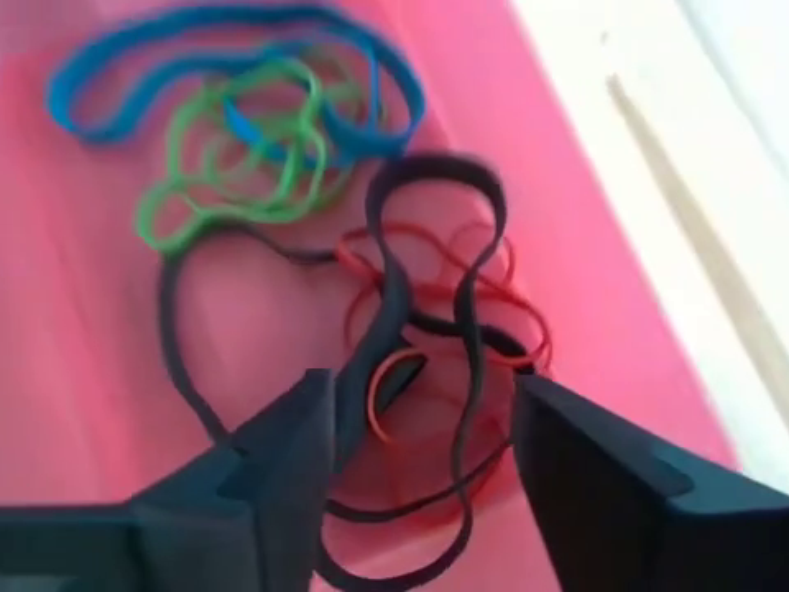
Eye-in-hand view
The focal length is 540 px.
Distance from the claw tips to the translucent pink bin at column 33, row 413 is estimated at 15.5 cm.
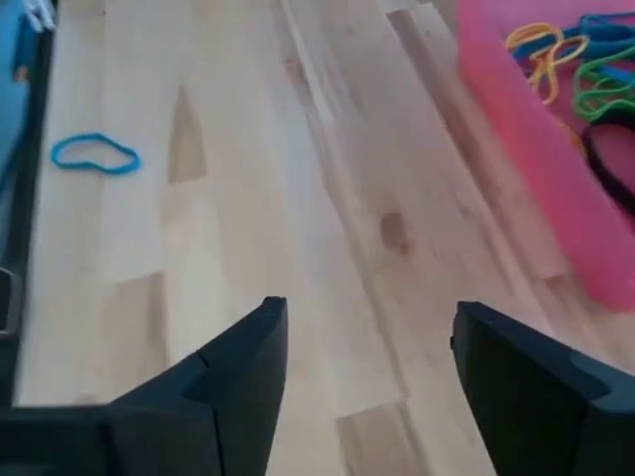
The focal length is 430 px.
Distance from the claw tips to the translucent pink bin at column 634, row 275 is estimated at 15.7 cm.
